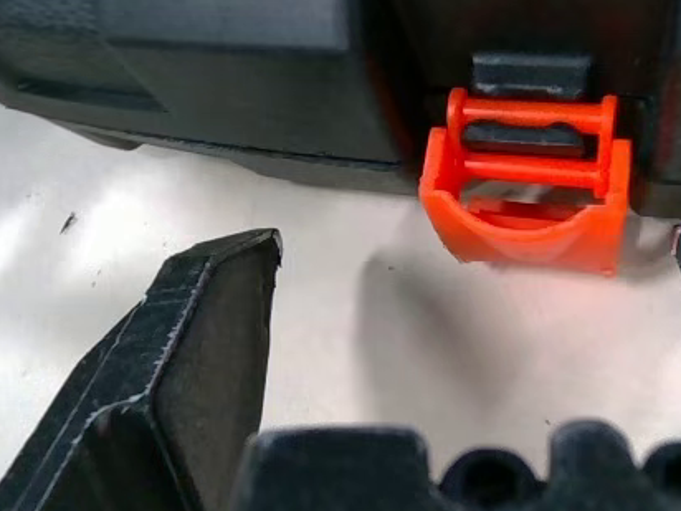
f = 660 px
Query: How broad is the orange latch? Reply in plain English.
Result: The orange latch: about 1.1 in.
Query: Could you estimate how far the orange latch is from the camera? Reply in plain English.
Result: Looks like 3.8 in.
